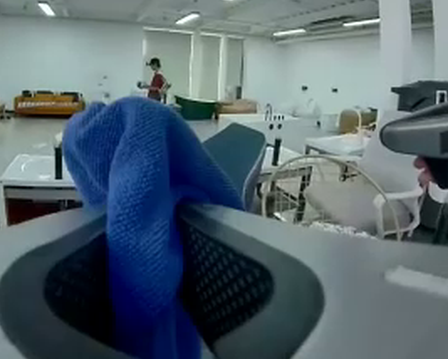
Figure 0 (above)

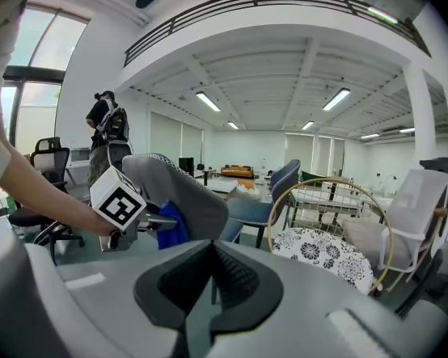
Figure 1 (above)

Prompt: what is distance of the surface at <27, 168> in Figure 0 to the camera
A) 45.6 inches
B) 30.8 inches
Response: A)

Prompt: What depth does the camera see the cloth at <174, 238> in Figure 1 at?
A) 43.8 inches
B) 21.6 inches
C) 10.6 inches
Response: C)

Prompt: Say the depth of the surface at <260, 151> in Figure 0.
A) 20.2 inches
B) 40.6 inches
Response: B)

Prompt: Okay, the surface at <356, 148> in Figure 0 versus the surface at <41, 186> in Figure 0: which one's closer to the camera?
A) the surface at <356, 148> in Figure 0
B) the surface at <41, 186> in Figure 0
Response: B)

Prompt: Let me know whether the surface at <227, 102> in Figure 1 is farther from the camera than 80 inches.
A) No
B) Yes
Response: B)

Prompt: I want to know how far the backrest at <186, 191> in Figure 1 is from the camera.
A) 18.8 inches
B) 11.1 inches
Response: B)

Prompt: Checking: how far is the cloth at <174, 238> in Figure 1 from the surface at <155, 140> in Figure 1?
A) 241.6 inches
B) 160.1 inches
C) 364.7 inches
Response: B)

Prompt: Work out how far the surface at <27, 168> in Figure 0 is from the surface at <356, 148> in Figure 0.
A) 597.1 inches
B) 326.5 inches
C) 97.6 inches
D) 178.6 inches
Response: C)

